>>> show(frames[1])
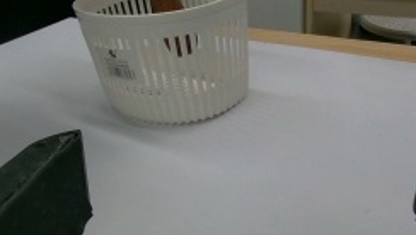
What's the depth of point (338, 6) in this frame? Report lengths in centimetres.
144.0
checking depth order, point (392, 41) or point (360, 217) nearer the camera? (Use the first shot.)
point (360, 217)
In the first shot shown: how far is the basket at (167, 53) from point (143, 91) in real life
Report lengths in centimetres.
4.1
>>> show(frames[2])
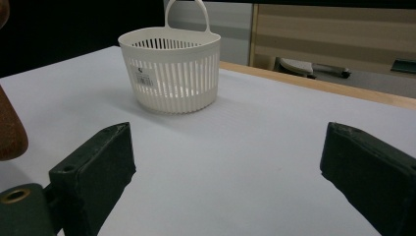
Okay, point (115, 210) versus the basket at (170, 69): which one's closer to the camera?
point (115, 210)
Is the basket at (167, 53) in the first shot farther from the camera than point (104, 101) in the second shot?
No
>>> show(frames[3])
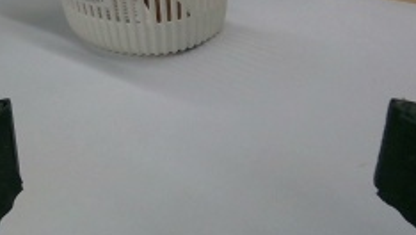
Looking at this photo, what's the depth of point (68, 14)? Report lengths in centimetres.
31.2
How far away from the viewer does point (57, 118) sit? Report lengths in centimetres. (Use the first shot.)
36.6
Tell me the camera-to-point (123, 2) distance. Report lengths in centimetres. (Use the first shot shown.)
39.2
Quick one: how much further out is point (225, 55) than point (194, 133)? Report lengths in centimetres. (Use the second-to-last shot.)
133.7
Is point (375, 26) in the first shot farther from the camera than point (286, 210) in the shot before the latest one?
Yes
